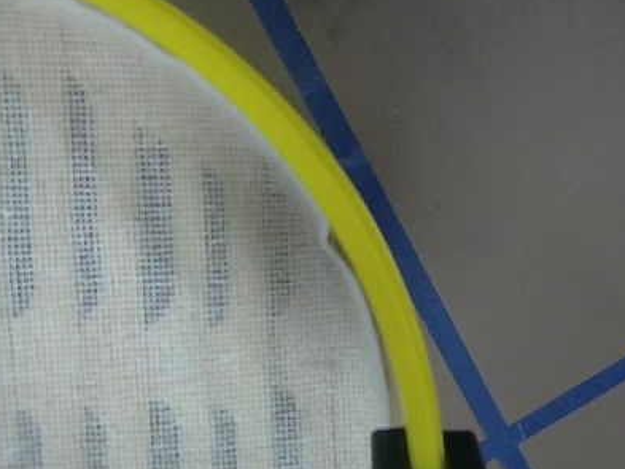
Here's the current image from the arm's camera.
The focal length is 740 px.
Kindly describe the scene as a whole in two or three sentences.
Whitish woven fabric with rows of dark vertical streaks fills the left side of the view, bordered by a curved bright yellow rim. To the right is a plain grey-brown surface crossed by blue lines that meet near the lower right. Dark parts are visible at the bottom edge, on either side of the yellow rim.
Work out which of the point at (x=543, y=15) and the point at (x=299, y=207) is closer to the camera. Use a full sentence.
Of the point at (x=299, y=207) and the point at (x=543, y=15), the one nearer the lens is the point at (x=299, y=207).
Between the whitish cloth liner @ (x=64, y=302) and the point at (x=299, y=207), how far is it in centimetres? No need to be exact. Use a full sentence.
A straight line from the point at (x=299, y=207) to the whitish cloth liner @ (x=64, y=302) would be 6 centimetres long.
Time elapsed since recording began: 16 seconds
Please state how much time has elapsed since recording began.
16 seconds
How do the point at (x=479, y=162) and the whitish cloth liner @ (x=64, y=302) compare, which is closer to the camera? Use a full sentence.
Weighing the point at (x=479, y=162) against the whitish cloth liner @ (x=64, y=302) for camera distance, the nearer is the whitish cloth liner @ (x=64, y=302).
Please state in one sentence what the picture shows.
The picture shows a close view of whitish woven fabric with dark streaks inside a curved yellow rim, beside a grey-brown surface marked with blue lines.
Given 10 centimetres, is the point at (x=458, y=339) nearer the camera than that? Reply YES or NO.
NO.
